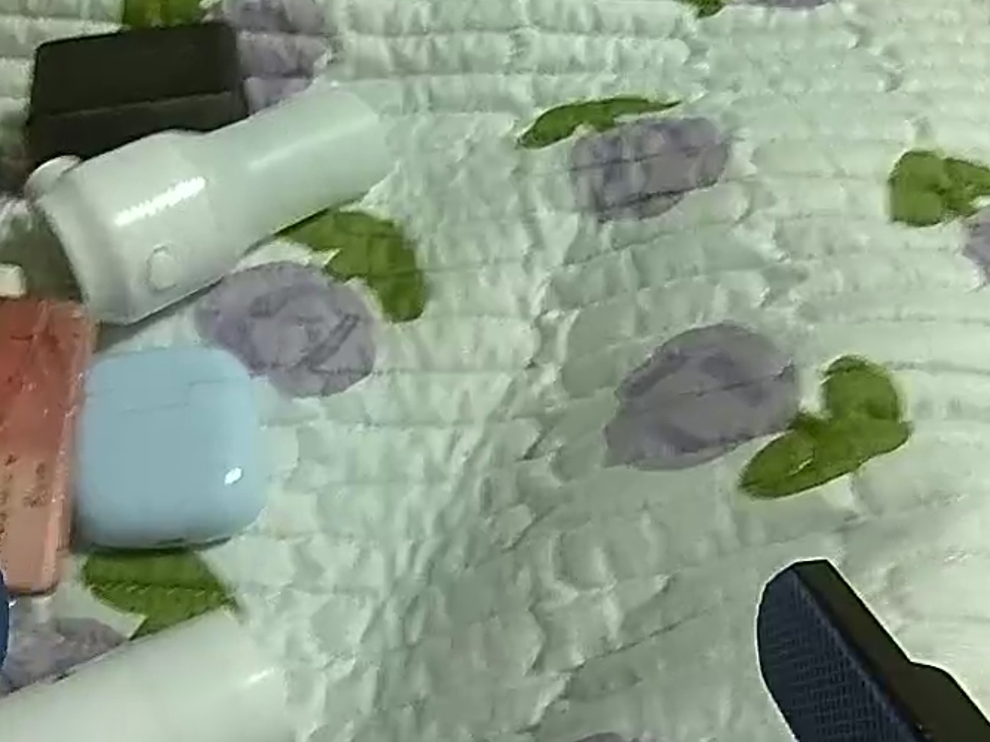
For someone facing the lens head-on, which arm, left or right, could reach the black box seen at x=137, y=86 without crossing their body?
Right.

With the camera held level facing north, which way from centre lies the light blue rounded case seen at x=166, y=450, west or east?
West.

